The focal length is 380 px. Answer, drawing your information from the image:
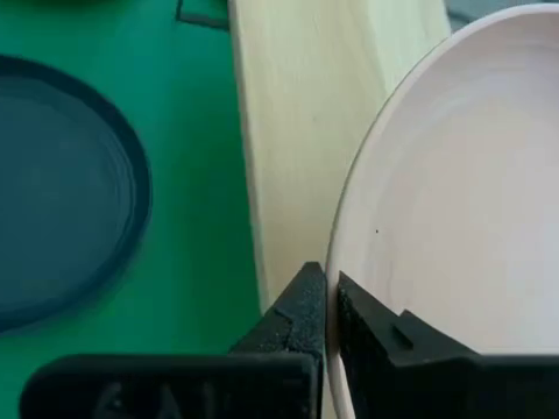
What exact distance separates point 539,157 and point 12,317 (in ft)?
1.012

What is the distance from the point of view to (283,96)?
21.6 centimetres

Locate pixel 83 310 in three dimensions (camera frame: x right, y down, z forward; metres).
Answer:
(-0.140, 0.072, 0.270)

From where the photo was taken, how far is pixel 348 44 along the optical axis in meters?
0.253

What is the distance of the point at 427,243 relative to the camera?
0.132 metres

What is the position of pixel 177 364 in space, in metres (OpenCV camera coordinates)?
(-0.010, 0.015, 0.036)

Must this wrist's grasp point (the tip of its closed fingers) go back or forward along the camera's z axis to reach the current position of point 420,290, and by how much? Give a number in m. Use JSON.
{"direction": "forward", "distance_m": 0.022}

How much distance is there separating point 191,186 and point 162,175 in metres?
0.026

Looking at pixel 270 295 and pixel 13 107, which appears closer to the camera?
pixel 270 295

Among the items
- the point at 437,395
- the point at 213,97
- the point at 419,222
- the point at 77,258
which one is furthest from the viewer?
the point at 213,97

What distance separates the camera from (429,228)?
13.2cm

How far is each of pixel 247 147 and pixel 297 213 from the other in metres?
0.044

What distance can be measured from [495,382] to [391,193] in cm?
9.6

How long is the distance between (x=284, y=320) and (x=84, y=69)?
1.048 ft

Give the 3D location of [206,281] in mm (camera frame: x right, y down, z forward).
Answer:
(-60, 59, 314)

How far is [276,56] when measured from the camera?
0.221 meters

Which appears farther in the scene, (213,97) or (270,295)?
(213,97)

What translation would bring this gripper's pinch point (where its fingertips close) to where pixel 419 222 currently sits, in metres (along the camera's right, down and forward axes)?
(0.037, -0.014, 0.022)

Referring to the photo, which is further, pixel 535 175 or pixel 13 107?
pixel 13 107

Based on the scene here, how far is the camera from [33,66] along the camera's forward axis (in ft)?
0.907

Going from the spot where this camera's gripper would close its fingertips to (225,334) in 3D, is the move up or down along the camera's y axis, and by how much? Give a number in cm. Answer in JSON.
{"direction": "down", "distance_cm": 8.3}

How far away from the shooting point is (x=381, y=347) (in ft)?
0.200

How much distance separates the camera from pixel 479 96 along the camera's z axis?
132 millimetres

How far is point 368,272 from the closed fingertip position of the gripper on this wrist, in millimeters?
23

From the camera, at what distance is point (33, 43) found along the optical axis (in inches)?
11.76

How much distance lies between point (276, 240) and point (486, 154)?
0.101 meters

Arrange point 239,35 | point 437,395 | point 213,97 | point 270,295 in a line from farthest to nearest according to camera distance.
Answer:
point 213,97 > point 239,35 > point 270,295 > point 437,395
